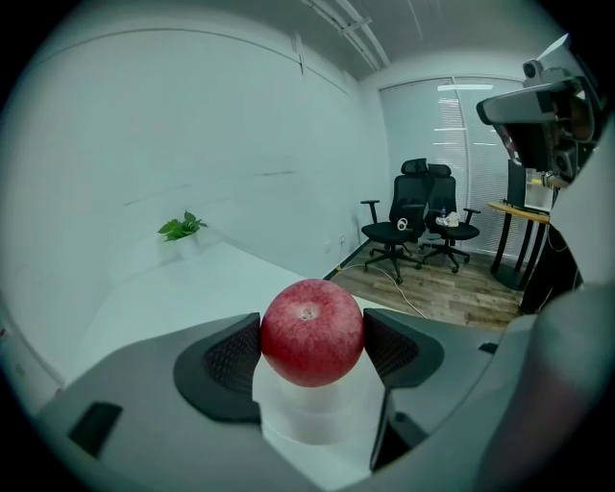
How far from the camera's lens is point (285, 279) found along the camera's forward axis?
328 millimetres

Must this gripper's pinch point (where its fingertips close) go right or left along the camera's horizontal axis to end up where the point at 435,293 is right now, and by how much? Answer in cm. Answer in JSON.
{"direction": "right", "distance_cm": 114.1}

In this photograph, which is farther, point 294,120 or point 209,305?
point 294,120

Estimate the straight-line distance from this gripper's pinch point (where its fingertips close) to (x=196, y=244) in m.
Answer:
0.651

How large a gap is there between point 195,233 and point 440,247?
7.746 feet

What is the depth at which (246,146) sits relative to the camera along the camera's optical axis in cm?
70.0

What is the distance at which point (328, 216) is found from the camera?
4.427 ft

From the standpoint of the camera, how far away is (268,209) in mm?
890

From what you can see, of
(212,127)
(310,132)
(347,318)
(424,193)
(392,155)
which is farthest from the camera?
(392,155)

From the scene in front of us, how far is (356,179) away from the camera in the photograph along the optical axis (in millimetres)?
1661

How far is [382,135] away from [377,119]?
0.270m

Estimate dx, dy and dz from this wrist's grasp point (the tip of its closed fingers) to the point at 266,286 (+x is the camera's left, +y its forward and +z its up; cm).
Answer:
(10.2, 19.8, -4.4)

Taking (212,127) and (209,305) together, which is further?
(212,127)

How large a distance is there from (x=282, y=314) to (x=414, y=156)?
8.091ft

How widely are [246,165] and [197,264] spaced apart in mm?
591

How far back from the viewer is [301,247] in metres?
1.159

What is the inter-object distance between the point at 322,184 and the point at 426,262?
148.1 centimetres

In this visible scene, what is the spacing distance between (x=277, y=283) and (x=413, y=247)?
2.212 metres

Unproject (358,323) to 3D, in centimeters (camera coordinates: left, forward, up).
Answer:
(-2.8, 7.2, -4.4)

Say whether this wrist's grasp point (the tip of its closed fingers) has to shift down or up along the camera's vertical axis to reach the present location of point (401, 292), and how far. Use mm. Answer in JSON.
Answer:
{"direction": "down", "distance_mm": 398}

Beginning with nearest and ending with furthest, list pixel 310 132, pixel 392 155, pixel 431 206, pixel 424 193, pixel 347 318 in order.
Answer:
pixel 347 318 < pixel 310 132 < pixel 424 193 < pixel 431 206 < pixel 392 155

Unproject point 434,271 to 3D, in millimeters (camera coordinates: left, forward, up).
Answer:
(-1386, 1288, -312)

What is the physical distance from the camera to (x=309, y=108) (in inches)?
37.69

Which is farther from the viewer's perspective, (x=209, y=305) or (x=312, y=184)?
(x=312, y=184)

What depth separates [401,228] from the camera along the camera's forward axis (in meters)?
1.335

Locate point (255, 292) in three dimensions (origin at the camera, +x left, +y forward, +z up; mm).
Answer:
(116, 293, -107)

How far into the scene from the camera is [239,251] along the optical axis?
0.523 meters
